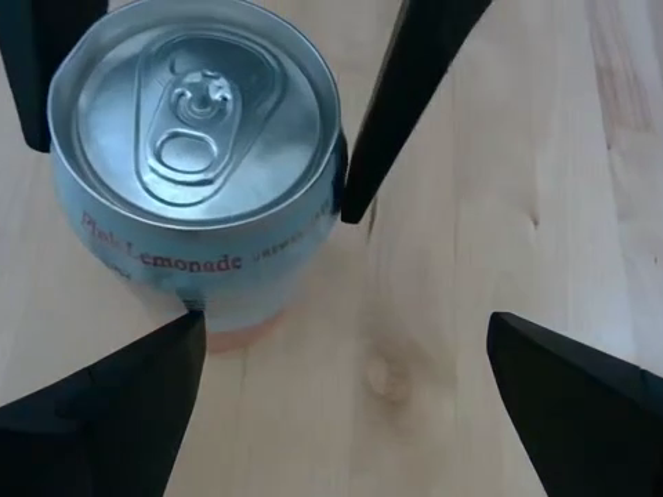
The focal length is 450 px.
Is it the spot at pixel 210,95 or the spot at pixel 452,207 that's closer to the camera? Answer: spot at pixel 210,95
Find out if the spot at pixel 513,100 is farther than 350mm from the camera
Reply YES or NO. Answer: NO
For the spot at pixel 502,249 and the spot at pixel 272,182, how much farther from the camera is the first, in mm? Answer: 147
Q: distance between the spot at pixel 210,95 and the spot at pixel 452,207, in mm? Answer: 169
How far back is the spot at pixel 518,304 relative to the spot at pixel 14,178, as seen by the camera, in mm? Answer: 33
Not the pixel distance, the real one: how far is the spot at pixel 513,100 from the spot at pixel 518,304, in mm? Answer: 122
